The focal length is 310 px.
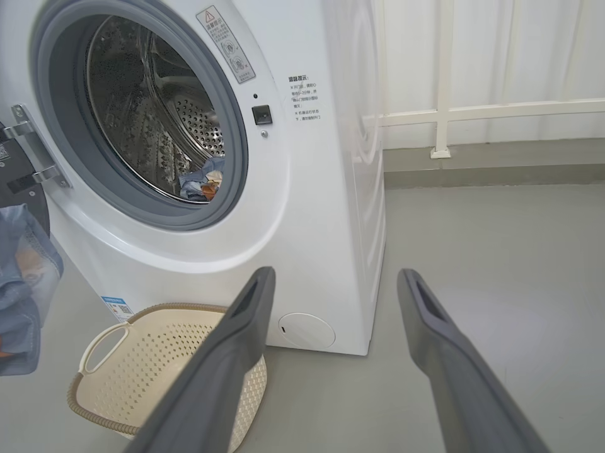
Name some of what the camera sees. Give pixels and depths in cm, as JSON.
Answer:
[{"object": "steel drum", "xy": [144, 107], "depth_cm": 59.1}, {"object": "white railing", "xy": [522, 107], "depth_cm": 99.4}]

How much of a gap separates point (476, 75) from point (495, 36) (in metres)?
0.121

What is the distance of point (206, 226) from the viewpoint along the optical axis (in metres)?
0.522

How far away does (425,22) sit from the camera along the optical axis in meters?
0.948

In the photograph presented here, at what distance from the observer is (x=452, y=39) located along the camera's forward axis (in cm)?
94.8

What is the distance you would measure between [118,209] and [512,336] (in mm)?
756

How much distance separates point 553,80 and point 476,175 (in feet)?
1.278

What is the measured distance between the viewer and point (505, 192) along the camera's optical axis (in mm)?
985

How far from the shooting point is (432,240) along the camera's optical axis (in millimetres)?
855

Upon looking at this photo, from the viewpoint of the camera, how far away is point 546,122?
104.3 centimetres

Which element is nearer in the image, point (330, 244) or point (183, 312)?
point (330, 244)

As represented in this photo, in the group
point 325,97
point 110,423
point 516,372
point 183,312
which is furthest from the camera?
point 183,312

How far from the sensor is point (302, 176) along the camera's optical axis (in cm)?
39.4

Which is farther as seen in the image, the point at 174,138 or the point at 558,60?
the point at 558,60

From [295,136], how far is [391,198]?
0.810m

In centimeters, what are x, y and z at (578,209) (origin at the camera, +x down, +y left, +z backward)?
(-4.9, -80.6, -83.5)

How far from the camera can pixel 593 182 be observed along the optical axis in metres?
0.941

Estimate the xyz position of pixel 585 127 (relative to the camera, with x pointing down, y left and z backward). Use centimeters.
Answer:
(-35.8, -101.3, -101.6)
